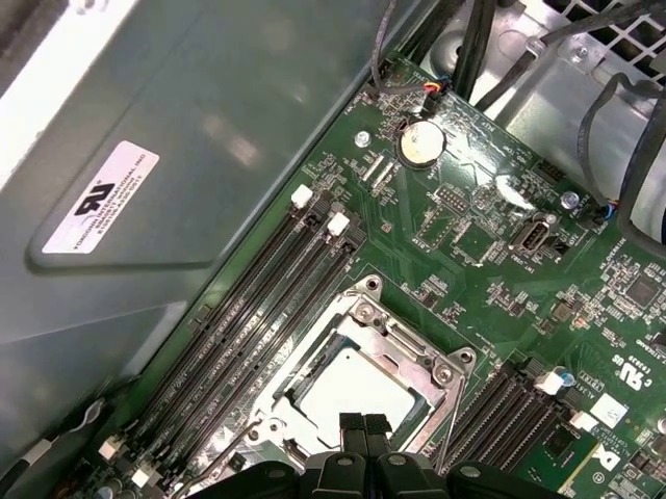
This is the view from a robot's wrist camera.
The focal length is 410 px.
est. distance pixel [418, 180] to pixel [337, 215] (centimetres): 4.5
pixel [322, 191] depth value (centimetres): 19.9
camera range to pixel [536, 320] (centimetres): 19.1
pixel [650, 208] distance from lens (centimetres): 20.0
